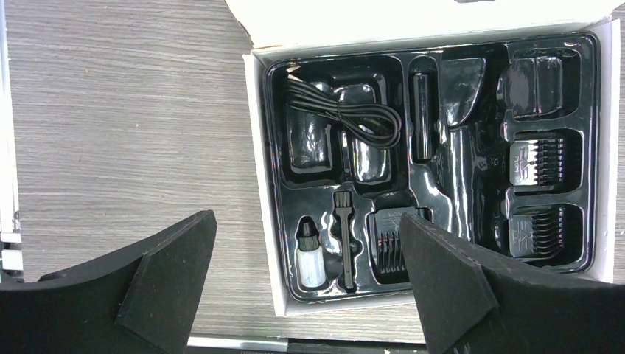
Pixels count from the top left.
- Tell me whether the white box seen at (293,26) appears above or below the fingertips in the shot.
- above
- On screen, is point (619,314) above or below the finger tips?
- below
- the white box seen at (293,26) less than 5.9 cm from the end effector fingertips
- nope
